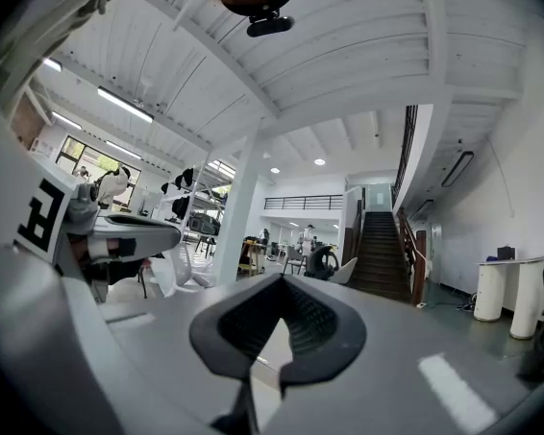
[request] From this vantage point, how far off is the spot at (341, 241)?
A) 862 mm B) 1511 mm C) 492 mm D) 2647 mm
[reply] D
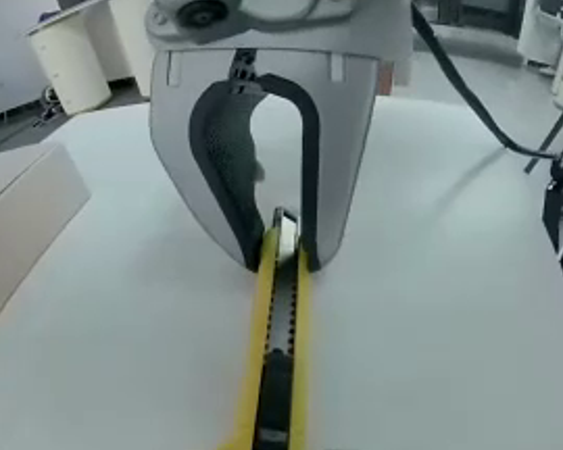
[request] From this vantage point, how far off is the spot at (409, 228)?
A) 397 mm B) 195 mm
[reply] B
